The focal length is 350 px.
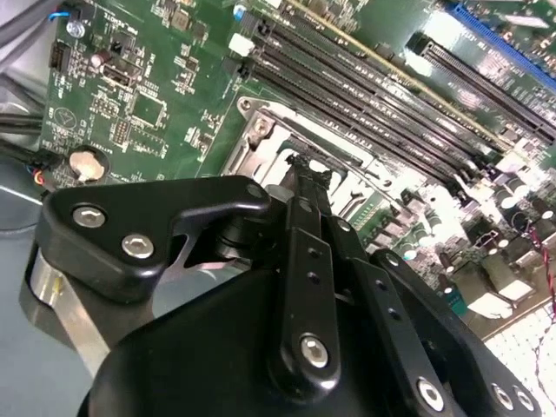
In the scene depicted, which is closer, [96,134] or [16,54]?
[16,54]

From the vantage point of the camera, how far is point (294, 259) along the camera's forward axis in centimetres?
8.6

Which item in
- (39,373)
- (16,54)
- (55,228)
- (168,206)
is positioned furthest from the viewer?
(39,373)

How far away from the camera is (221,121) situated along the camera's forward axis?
18.7 centimetres

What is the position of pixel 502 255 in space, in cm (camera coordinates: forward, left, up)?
(22.4, -14.8, -3.2)

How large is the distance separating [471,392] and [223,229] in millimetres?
76

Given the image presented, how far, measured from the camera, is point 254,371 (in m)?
0.062

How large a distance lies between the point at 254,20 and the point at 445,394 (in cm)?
14.4

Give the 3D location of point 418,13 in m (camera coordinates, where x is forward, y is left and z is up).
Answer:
(0.153, -0.063, 0.087)

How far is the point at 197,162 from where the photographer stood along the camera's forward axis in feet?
0.667

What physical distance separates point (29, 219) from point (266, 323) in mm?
201

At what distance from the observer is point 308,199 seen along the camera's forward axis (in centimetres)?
13.1

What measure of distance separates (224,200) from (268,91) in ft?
0.313

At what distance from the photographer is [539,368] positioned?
0.194 meters

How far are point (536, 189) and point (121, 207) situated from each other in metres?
0.227

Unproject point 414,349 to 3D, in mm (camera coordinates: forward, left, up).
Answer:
(74, -30, -31)

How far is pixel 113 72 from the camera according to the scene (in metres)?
0.161

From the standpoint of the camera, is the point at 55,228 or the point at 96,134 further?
the point at 96,134

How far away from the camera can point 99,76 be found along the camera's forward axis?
0.177 meters

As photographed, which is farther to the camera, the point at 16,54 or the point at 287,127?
the point at 287,127

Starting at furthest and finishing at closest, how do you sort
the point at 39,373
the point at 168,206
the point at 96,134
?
the point at 96,134, the point at 39,373, the point at 168,206

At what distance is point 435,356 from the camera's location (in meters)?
0.092
